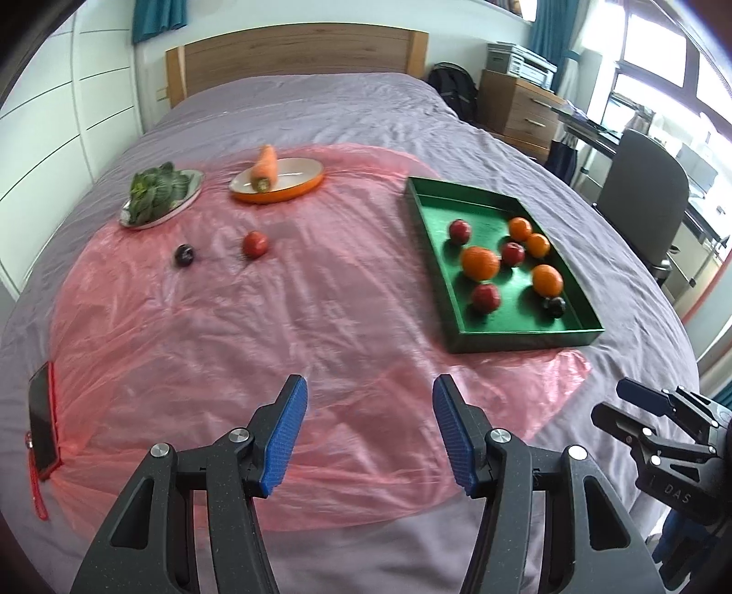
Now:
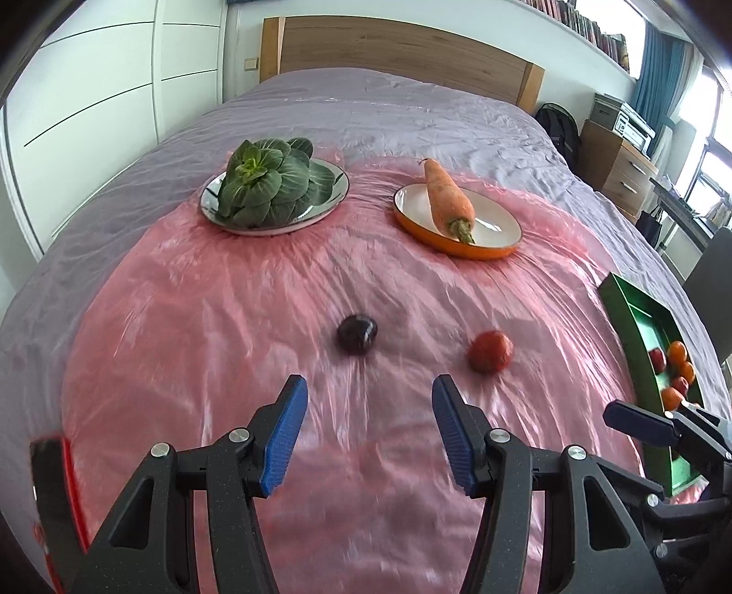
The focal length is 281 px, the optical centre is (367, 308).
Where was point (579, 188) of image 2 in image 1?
[453, 129]
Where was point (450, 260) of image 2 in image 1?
[255, 206]
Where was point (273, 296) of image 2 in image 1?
[150, 251]
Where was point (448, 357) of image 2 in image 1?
[231, 255]
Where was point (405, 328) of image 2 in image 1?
[209, 247]
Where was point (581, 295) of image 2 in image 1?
[367, 200]
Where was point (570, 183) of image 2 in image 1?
[442, 127]
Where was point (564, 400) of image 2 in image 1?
[306, 262]
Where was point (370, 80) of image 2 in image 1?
[258, 86]
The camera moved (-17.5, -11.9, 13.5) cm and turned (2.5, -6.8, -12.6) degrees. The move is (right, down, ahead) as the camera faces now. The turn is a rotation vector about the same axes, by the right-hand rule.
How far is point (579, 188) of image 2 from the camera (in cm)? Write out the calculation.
Same point in image 1: (453, 129)
Lens distortion: too large to triangulate
Depth: about 66.9 cm
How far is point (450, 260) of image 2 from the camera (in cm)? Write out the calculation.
Same point in image 1: (255, 206)
Lens distortion: too large to triangulate
Depth: about 27.9 cm
